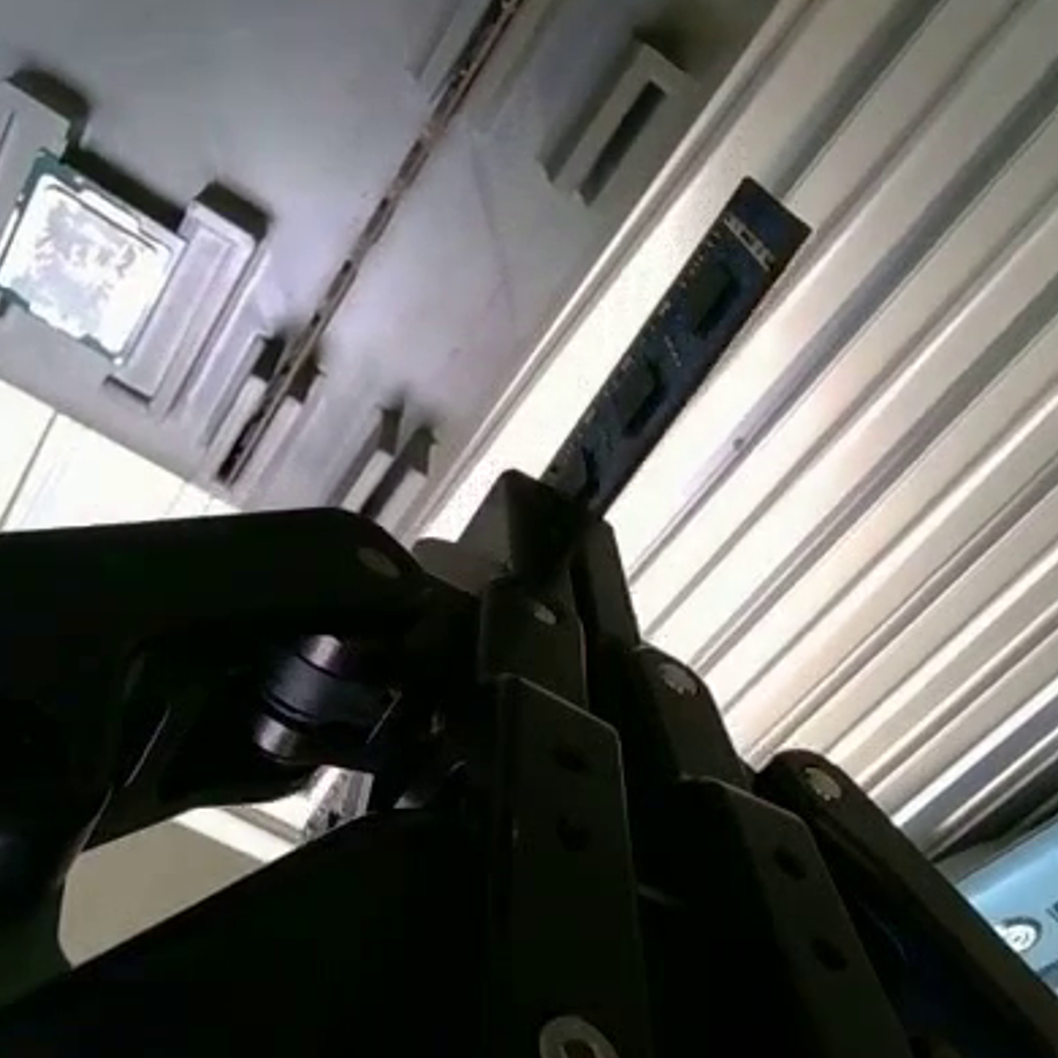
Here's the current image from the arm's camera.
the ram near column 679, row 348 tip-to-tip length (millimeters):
46
